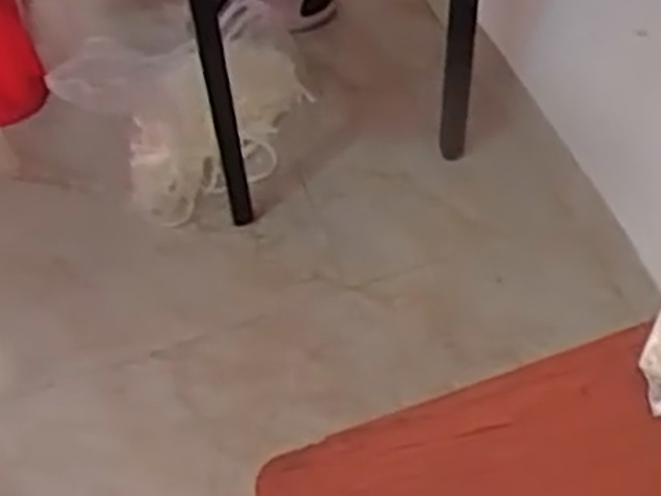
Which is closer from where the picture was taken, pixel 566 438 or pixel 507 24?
pixel 566 438

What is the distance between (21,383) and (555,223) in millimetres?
795

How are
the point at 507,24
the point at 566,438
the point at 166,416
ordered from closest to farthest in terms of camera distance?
the point at 566,438 < the point at 166,416 < the point at 507,24

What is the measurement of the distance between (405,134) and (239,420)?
585 mm

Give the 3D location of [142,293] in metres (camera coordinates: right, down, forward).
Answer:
(-0.268, 0.065, 1.435)

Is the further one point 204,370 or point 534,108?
point 534,108

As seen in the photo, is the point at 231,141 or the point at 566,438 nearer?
the point at 566,438

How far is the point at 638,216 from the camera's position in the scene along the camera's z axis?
4.806ft

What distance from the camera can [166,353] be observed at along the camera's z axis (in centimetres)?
137.0

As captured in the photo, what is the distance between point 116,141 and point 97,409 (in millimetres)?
432

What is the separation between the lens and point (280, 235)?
4.827 ft

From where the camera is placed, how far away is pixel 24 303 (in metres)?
1.457

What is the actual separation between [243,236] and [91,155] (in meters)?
0.281

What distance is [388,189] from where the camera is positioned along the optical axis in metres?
1.519

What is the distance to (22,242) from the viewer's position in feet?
4.962

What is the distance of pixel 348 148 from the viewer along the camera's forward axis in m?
1.587

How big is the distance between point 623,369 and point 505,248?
2.525ft

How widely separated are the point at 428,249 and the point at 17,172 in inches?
25.94

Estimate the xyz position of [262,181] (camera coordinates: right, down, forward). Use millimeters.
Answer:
(-103, -102, 1520)

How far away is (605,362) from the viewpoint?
27.21 inches

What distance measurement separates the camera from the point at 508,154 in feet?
5.079

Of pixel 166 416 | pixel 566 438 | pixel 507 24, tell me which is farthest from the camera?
pixel 507 24

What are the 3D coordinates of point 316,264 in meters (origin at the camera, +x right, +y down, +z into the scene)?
(-0.020, 0.024, 1.433)
